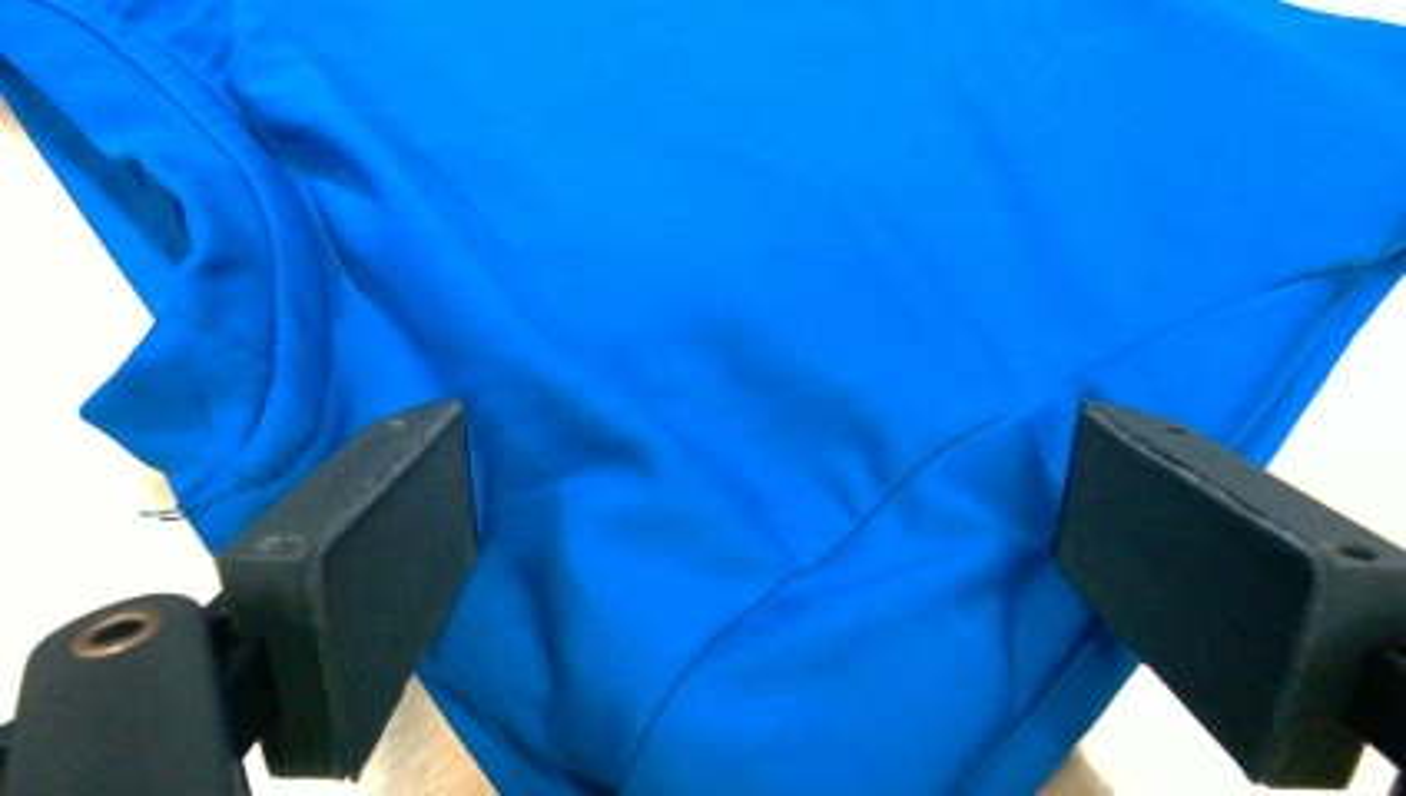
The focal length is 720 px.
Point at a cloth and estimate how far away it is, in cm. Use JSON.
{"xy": [797, 213], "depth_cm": 13.0}
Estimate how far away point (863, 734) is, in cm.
9.2
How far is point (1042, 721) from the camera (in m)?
0.09
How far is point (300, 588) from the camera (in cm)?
6.0
